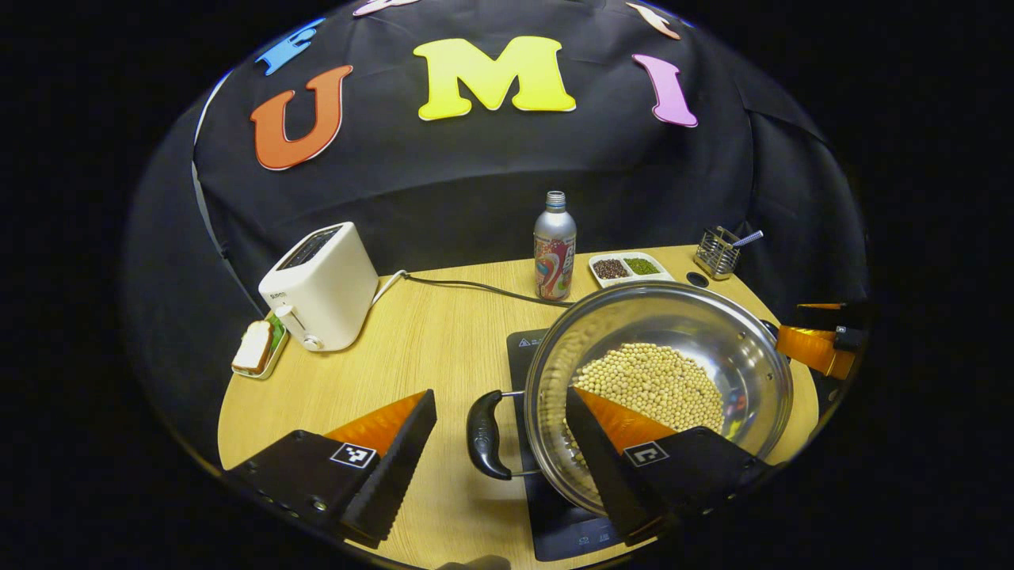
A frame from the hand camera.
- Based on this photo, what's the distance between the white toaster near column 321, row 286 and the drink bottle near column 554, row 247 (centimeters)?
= 32
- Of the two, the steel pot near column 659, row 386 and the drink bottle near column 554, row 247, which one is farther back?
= drink bottle
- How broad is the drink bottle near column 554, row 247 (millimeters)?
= 56
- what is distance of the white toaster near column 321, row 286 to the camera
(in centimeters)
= 28
